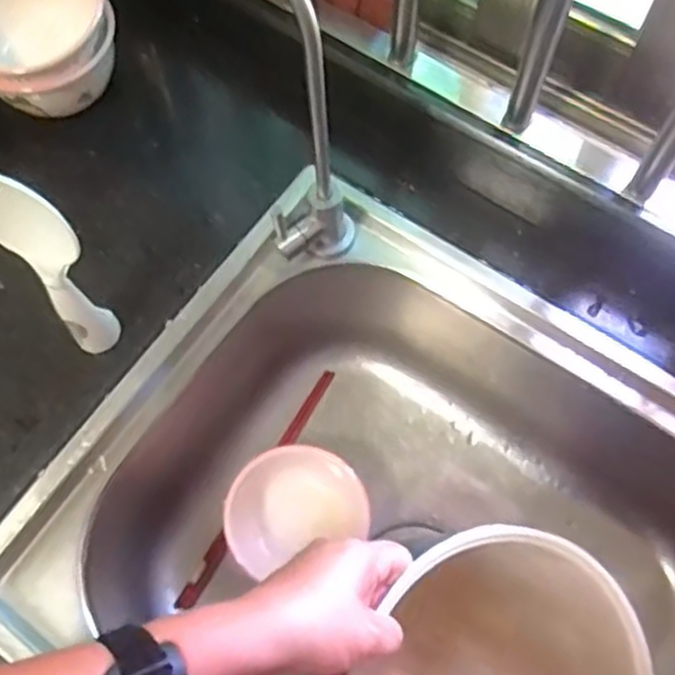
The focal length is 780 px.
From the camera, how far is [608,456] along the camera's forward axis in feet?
2.244

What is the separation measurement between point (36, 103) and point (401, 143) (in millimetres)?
279

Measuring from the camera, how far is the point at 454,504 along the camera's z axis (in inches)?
27.85

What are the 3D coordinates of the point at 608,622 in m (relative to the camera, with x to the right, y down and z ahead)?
(0.190, 0.200, 0.557)

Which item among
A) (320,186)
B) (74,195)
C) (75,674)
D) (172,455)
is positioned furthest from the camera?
(172,455)

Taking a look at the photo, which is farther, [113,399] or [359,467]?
[359,467]

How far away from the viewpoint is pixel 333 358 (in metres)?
0.727

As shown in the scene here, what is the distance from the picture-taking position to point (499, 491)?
706 mm

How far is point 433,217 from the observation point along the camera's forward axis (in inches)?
23.53

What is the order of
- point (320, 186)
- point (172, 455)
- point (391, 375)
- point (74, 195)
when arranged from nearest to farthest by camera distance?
1. point (320, 186)
2. point (74, 195)
3. point (172, 455)
4. point (391, 375)

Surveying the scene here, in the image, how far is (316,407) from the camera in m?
0.725

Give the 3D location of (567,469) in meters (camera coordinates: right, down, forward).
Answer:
(0.203, 0.116, 0.696)

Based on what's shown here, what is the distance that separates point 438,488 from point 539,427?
0.106 meters

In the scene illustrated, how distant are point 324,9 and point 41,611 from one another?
1.546 feet

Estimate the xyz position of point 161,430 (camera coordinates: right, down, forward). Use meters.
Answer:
(-0.146, 0.077, 0.646)

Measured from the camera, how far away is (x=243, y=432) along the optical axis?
0.697 m

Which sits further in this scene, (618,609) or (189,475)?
(189,475)

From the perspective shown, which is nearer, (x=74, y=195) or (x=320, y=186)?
(x=320, y=186)

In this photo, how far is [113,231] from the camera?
0.578 meters

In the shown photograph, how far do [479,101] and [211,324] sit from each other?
25.8cm

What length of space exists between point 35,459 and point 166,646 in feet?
0.650

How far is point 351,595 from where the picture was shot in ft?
1.436

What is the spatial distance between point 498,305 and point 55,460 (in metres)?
0.332
